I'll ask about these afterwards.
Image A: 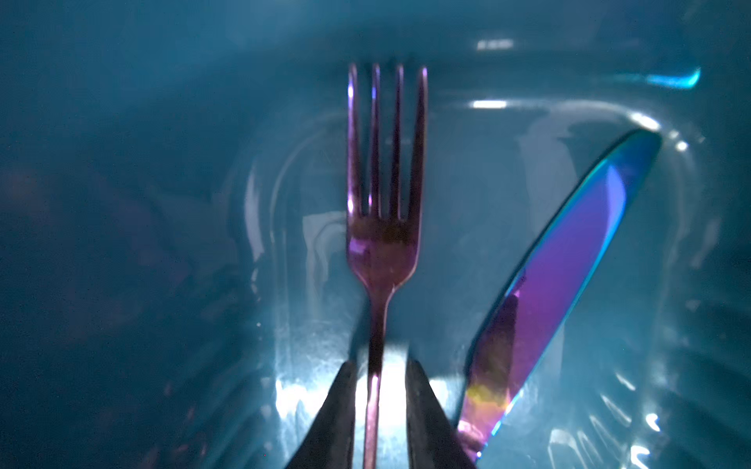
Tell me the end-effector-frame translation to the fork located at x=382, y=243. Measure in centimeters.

0.2 cm to the right, 4.7 cm up and 0.7 cm forward

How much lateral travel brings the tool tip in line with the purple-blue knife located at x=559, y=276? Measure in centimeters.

5.7 cm to the right

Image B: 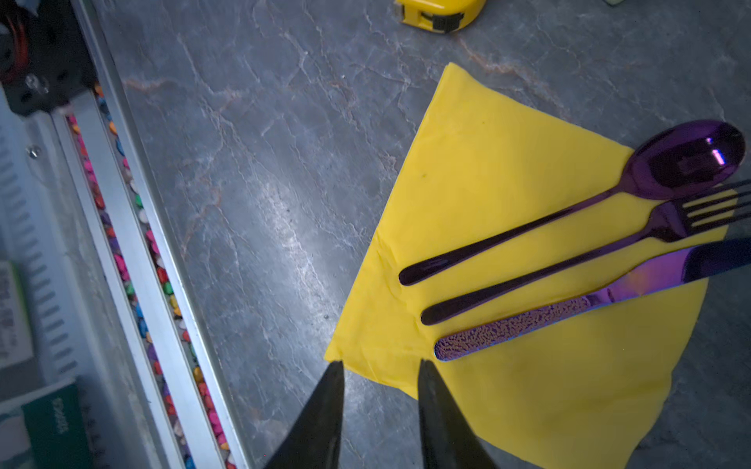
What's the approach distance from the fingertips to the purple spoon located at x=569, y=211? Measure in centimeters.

about 9.5 cm

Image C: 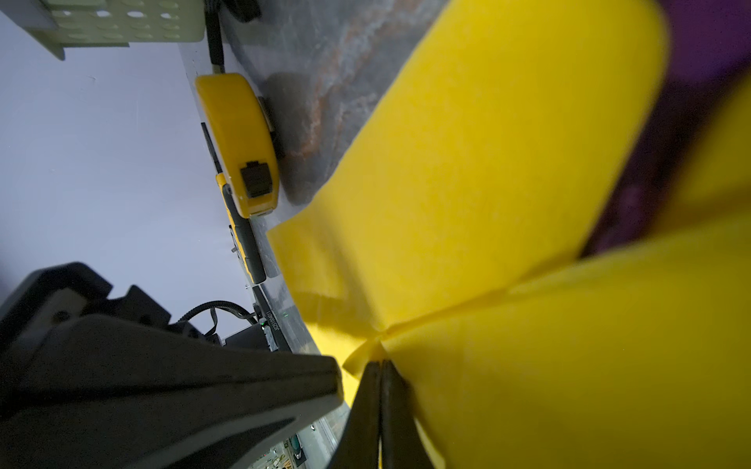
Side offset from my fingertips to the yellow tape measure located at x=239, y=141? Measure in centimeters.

5.7 cm to the left

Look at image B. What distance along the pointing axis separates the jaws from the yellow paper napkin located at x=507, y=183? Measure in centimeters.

about 10.9 cm

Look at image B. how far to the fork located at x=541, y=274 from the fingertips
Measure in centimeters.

about 13.5 cm

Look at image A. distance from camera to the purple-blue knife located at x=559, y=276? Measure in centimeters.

about 8.2 cm

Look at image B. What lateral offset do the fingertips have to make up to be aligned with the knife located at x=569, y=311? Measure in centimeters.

12.3 cm to the right

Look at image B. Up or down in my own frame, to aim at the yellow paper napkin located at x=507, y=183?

up

